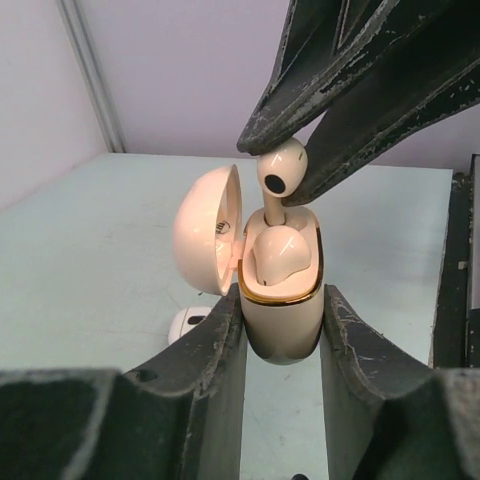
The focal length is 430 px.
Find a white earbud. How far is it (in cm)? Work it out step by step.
Position in the image: (281, 249)
Edge pixels: (256, 264), (305, 239)
Apparent size = sqrt((305 - 256)**2 + (264 - 239)**2) = 55 px
Physical size ~ 1.4 cm
Depth = focal length * physical size / apparent size = 430 * 1.4 / 55 = 10.9 cm
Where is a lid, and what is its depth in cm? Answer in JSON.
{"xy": [208, 220], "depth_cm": 10.2}
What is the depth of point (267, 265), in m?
0.107
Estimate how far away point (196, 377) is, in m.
0.072
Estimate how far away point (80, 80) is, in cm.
83.7
